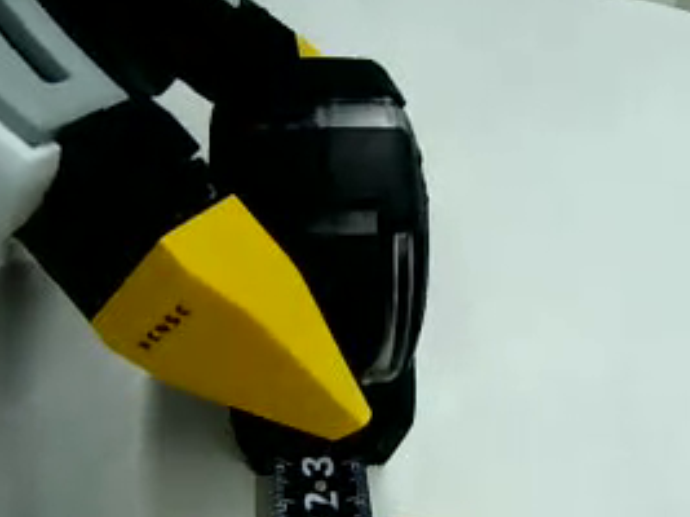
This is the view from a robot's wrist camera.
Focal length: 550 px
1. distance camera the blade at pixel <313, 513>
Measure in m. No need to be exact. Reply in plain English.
The camera is separated from the blade at pixel <313, 513> by 0.11 m.
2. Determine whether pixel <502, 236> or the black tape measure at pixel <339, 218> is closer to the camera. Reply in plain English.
Between pixel <502, 236> and the black tape measure at pixel <339, 218>, the one more in the foreground is the black tape measure at pixel <339, 218>.
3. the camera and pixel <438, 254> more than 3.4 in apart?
yes
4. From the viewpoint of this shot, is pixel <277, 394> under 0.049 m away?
no
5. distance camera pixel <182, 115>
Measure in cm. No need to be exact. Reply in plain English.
Looking through the camera, pixel <182, 115> is about 26 cm away.
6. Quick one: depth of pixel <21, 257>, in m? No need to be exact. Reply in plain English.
Pixel <21, 257> sits 0.19 m from the camera.
